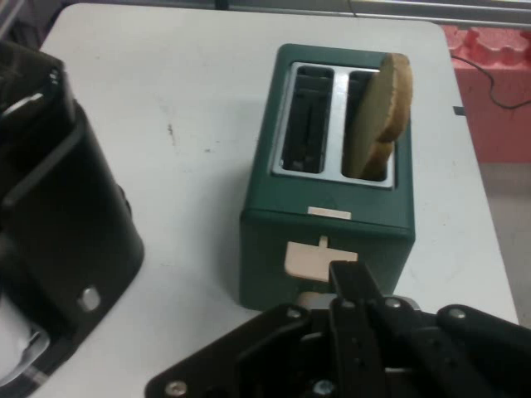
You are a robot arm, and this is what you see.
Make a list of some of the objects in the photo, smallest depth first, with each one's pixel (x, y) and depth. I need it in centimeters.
green toaster: [300, 214], 35.5 cm
bread slice: [382, 114], 38.1 cm
black coffee maker: [70, 245], 38.9 cm
red plastic container: [499, 134], 134.4 cm

